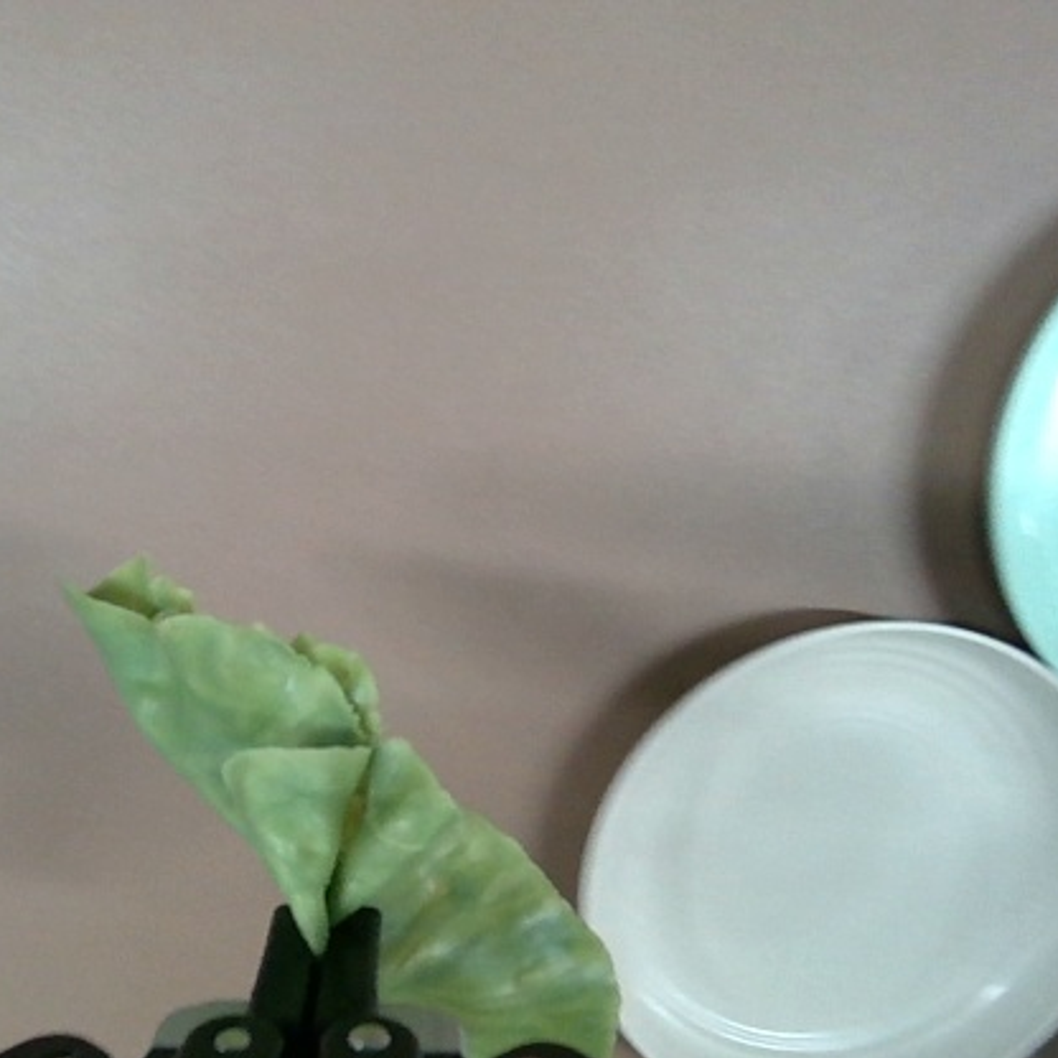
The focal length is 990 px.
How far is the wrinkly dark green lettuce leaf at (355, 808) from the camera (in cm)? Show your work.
Real span ≈ 3.1 cm
Opposite edges: (274, 878), (418, 755)
Span in pixels = √((418 − 274)² + (878 − 755)²) = 189 px
Distance from the camera = focal length × real span ÷ span in pixels = 990 × 3.1 ÷ 189 = 16.2 cm
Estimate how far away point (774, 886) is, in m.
0.37
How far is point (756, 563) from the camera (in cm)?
34.8
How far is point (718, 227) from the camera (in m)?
0.32
